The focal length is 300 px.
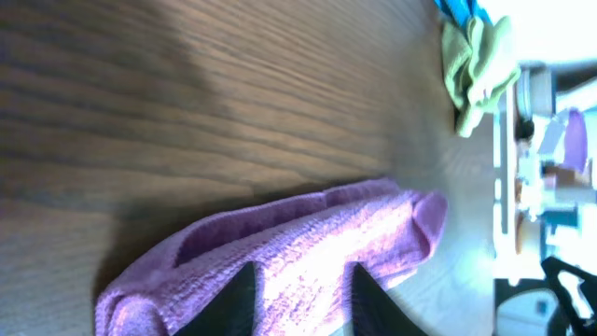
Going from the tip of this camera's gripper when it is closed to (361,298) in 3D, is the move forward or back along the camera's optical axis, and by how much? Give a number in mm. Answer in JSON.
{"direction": "back", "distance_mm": 25}

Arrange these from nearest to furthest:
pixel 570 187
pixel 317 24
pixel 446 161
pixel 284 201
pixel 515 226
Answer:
pixel 284 201, pixel 317 24, pixel 446 161, pixel 515 226, pixel 570 187

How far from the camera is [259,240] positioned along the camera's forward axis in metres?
0.154

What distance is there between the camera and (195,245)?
0.491 ft

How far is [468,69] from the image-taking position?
46.1 cm

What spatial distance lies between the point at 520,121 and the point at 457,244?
87.6cm

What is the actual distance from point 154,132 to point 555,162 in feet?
6.297

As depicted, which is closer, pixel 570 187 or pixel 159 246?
pixel 159 246

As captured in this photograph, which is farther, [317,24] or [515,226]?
[515,226]

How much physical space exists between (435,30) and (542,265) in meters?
0.351

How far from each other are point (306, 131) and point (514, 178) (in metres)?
1.157

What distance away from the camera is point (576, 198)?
1439 millimetres

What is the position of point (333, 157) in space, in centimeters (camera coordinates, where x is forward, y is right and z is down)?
(25.9, 2.8, -1.0)

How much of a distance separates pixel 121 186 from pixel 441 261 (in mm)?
496

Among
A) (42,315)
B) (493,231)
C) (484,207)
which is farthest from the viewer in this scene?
(493,231)

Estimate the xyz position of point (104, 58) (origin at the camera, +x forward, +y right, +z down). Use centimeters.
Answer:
(13.0, -8.5, -4.8)

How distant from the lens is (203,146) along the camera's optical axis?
0.167 m

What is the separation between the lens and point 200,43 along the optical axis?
0.538 ft

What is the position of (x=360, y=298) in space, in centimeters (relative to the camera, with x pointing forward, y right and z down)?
(7.1, 1.4, 3.1)

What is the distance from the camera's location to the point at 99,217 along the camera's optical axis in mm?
129

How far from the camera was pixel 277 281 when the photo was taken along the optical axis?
0.156m

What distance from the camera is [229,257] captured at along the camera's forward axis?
136mm

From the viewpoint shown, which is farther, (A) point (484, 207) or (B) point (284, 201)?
(A) point (484, 207)

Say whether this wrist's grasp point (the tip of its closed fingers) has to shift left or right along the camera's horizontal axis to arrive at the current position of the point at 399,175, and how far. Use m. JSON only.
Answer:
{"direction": "right", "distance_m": 0.119}

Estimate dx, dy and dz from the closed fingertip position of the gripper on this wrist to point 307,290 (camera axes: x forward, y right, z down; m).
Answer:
(0.103, 0.005, 0.046)

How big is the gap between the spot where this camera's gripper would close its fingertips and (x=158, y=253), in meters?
0.076

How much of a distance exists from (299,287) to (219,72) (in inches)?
5.50
